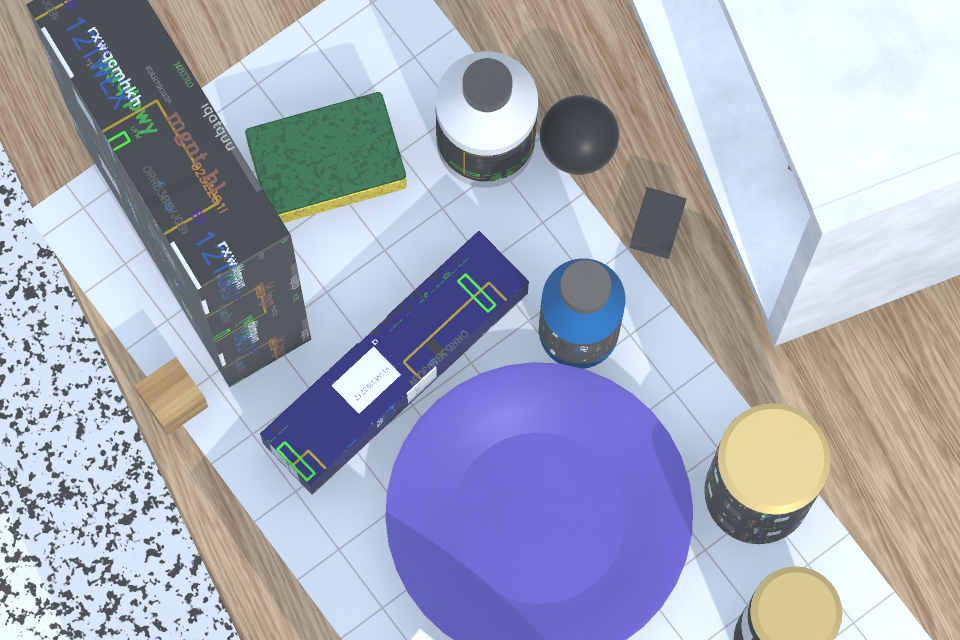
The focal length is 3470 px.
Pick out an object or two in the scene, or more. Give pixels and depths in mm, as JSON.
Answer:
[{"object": "bottle", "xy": [581, 313], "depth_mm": 2057}, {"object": "box", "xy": [395, 362], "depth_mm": 2127}]

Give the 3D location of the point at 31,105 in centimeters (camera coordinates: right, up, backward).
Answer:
(-28.4, 13.6, -219.9)

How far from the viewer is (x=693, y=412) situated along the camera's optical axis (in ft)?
7.081

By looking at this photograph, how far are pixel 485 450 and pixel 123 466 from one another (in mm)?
713

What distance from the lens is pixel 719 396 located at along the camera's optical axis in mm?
2161

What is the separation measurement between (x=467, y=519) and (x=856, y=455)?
24.5 centimetres

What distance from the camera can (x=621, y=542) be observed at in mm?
2136

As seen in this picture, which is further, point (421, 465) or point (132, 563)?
point (132, 563)

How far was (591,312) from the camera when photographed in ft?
6.743

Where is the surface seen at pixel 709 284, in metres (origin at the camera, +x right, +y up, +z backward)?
(0.144, 0.022, -2.177)

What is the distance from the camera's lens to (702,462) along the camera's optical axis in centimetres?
215.2

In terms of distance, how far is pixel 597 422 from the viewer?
7.040ft

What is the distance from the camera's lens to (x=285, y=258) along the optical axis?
1942 millimetres

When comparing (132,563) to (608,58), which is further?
(132,563)

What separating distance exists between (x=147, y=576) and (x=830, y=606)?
91.2 centimetres

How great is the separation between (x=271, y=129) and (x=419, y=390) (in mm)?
188

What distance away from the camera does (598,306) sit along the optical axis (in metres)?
2.047

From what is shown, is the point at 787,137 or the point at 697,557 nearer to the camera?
the point at 787,137
